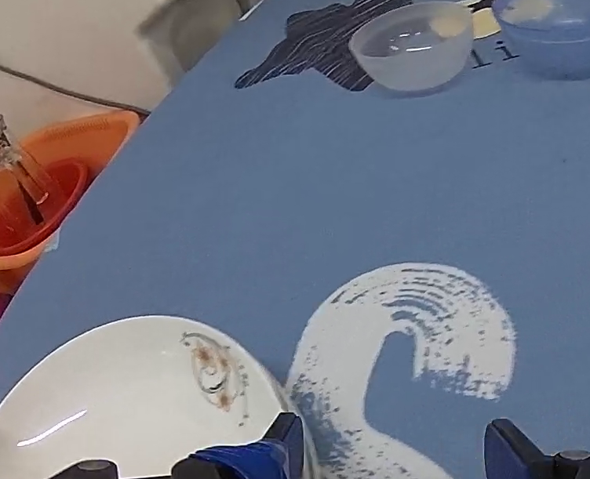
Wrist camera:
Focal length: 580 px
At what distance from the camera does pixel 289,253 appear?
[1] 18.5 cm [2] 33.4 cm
[2]
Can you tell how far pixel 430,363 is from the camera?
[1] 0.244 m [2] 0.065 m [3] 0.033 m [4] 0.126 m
[1]
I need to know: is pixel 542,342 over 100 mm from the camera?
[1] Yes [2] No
[1]
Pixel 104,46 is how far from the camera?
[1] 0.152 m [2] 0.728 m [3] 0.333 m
[2]
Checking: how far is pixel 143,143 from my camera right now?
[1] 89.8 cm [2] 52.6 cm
[2]
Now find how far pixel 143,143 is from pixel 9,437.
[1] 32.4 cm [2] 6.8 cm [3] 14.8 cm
[1]
